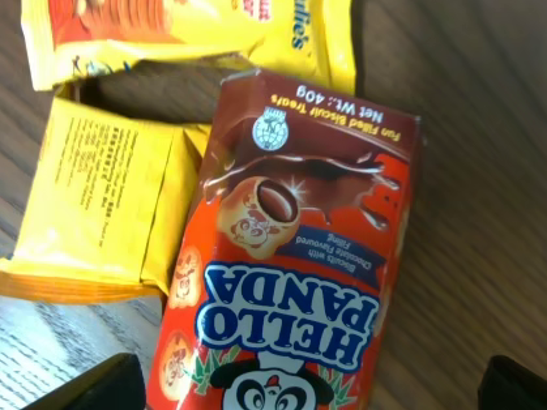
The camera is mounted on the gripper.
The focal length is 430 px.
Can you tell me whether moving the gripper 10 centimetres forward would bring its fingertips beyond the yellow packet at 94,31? Yep
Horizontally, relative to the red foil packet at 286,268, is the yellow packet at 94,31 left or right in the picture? left
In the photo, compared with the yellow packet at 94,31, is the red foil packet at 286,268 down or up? down
